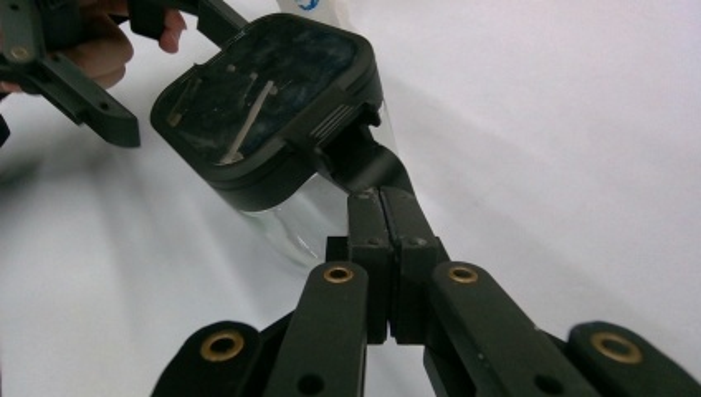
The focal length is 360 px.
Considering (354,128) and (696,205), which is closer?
(354,128)

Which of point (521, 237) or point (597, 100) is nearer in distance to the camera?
point (521, 237)

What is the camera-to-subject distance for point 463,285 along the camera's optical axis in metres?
0.066

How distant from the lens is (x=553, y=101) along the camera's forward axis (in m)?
0.195

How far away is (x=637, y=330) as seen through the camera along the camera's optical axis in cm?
12.9

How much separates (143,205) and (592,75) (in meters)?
0.287

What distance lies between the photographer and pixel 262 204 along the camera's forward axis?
0.116 m

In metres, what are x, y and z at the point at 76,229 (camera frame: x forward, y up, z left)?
(0.248, -0.022, 0.190)

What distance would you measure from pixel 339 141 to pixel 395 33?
197 millimetres

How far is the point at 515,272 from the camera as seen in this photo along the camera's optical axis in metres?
0.152

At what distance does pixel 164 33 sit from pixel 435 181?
17.3 centimetres

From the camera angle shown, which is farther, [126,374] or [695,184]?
[126,374]

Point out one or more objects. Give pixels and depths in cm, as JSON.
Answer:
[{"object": "lid", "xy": [273, 100], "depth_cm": 11.8}]

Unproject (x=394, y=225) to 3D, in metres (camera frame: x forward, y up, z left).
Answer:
(0.083, -0.006, -0.010)

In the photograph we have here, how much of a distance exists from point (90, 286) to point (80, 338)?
3.1cm

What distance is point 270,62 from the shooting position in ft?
0.427

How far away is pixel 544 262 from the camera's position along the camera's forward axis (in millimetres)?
150

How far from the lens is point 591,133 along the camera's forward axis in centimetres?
17.7
